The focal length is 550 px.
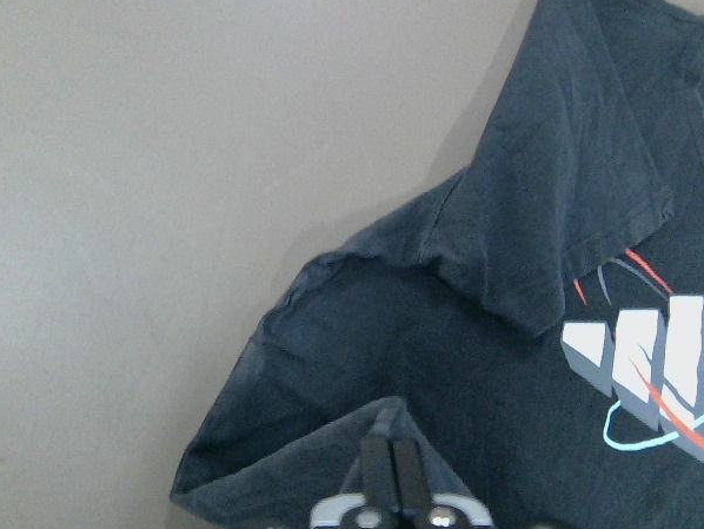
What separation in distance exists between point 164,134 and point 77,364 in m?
0.13

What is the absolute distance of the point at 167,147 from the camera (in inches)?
12.19

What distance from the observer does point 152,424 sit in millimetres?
292

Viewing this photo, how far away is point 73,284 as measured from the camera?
29.0 cm

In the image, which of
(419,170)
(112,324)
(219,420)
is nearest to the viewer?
(219,420)

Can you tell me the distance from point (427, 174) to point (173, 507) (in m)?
0.24

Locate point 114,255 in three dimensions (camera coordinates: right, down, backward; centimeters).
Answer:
(-12.9, -0.5, -29.7)

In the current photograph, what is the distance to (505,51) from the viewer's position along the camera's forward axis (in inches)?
14.84

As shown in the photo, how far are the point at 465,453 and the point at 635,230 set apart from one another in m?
0.17

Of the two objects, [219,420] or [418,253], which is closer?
[219,420]

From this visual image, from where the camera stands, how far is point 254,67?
0.33 meters

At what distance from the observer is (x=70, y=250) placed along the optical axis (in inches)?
11.49

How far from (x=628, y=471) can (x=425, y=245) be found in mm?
180

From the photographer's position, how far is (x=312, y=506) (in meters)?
0.21

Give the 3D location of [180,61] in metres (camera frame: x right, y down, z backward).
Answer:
(-0.099, -0.117, -0.317)

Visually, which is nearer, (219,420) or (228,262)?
(219,420)

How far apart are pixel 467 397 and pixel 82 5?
30.9 cm

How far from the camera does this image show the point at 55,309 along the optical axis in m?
0.29

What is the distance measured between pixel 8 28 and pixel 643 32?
402mm

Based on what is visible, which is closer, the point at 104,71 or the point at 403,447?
the point at 403,447

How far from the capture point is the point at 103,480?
0.924ft

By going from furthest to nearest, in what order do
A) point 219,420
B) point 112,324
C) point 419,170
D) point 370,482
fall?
1. point 419,170
2. point 112,324
3. point 219,420
4. point 370,482

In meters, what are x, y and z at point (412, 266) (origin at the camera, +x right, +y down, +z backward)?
(0.034, 0.001, -0.309)
